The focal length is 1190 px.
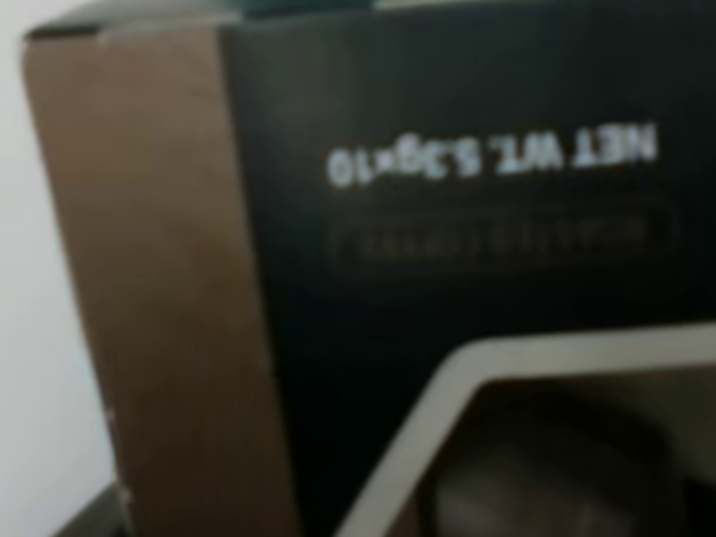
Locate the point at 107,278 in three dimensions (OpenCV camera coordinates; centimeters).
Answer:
(-1.5, 0.1, 7.4)

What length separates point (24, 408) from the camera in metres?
0.15

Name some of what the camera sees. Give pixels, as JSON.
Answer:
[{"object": "box", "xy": [490, 183]}]

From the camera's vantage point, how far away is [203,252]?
73mm

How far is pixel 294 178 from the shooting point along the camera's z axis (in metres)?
0.07

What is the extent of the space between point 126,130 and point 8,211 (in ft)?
0.27

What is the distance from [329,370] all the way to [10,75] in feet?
0.27

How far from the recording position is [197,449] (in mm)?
78

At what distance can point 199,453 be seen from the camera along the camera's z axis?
78 mm

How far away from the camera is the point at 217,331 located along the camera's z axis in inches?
2.93

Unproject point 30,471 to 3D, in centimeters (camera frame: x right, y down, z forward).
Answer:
(-4.1, 2.6, 15.7)

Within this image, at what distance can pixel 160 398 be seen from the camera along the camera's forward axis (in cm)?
7.7

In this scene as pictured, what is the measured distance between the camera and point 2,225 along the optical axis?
14.8 cm
